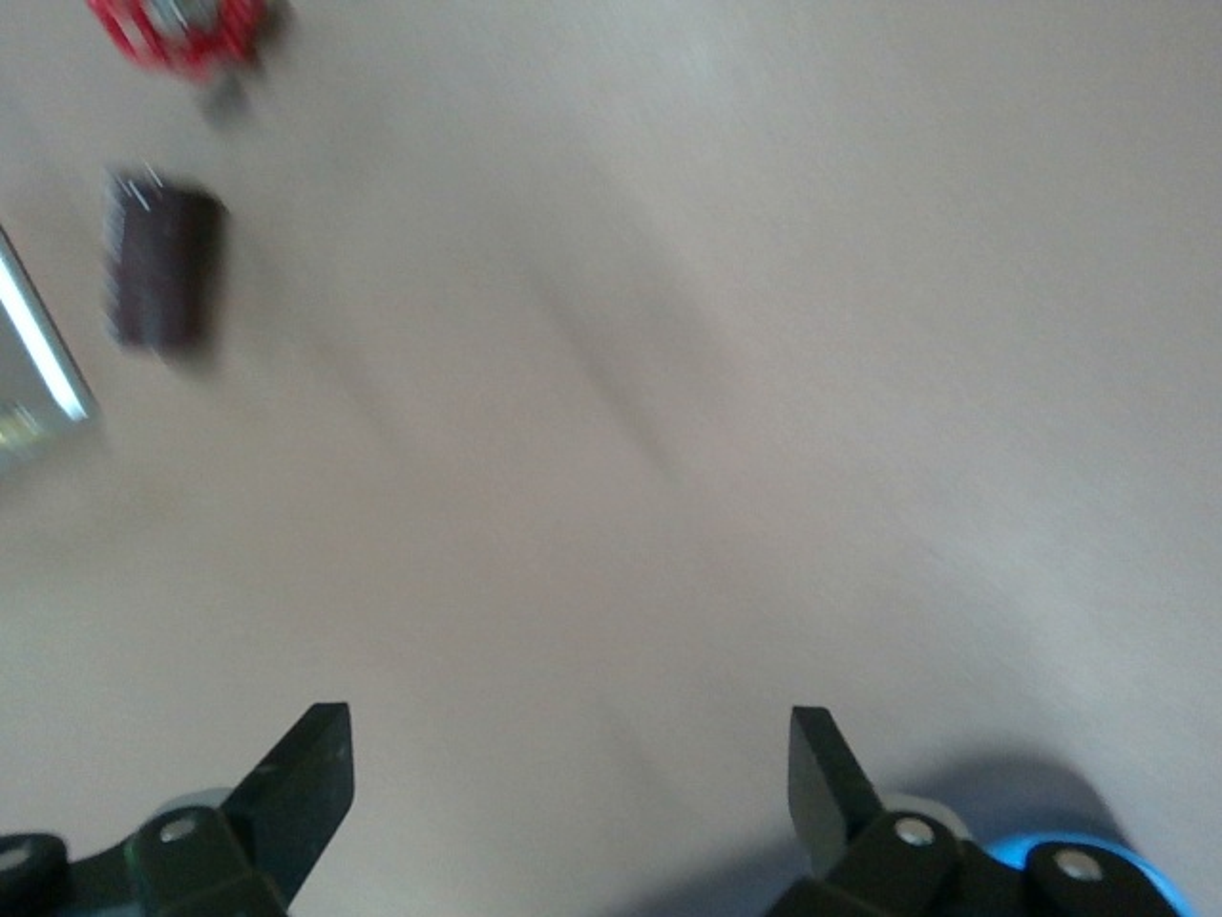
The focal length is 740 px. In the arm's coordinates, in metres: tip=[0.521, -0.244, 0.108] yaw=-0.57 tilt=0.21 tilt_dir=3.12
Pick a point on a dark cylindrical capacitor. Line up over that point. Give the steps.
Dark cylindrical capacitor: at (165, 260)
Where the gripper would land: (644, 572)
Offset right in the picture ≈ -0.171 m
Offset up in the picture ≈ 0.117 m
Picture right, in the arm's axes = (cos(yaw), sin(yaw)) = (cos(-0.57), sin(-0.57)) = (0.842, -0.540)
Picture up, in the arm's axes = (-sin(yaw), cos(yaw)) = (0.540, 0.842)
Move = offset right · picture right + offset up · picture up = -0.171 · (0.842, -0.540) + 0.117 · (0.540, 0.842) = (-0.081, 0.191) m
Target = tip + move = (0.521, -0.244) + (-0.081, 0.191) = (0.440, -0.053) m
Length of the move = √((-0.081)² + 0.191²) = 0.207 m
Lined up to begin with (within 0.02 m)? 0.207 ≥ 0.02, so no
